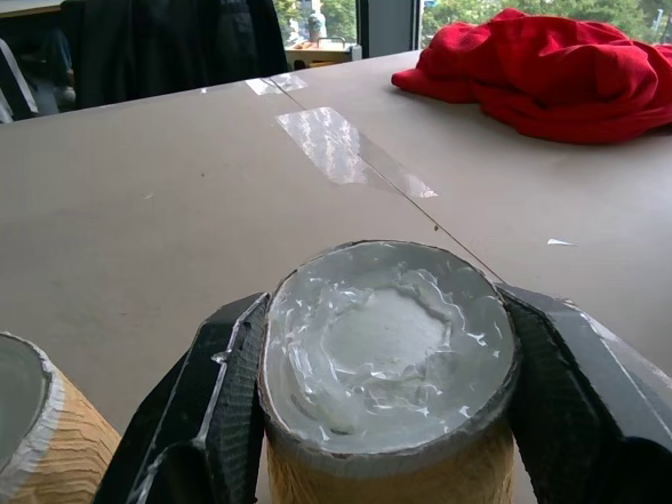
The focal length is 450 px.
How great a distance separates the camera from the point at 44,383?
8.7 centimetres

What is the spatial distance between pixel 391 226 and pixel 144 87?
2.700 ft

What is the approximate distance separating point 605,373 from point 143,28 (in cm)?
101.0

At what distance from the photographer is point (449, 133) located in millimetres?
395

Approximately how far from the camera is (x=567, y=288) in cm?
21.9

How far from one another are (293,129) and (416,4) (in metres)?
1.03

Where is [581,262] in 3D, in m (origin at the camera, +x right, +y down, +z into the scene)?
(0.129, 0.006, 0.235)

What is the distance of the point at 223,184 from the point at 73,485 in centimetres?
27.2

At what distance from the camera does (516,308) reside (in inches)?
3.39

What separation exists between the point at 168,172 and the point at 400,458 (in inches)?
13.44

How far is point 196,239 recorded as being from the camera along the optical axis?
277 mm

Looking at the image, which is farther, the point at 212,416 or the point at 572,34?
the point at 572,34

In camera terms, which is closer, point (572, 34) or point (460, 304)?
point (460, 304)

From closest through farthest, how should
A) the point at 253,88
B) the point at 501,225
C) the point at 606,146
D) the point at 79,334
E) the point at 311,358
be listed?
the point at 311,358
the point at 79,334
the point at 501,225
the point at 606,146
the point at 253,88

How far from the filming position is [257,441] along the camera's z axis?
0.08 m

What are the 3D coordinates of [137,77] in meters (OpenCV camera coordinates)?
(-0.397, -0.351, 0.900)

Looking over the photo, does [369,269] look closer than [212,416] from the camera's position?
No

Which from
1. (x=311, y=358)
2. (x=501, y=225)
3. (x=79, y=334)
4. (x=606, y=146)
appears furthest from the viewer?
(x=606, y=146)

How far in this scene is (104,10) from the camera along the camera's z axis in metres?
0.85

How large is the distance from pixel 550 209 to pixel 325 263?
0.742ft

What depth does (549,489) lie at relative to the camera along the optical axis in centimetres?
7.2

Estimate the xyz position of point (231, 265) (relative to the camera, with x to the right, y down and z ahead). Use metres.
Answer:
(-0.058, 0.008, 0.253)

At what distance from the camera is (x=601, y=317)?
200mm
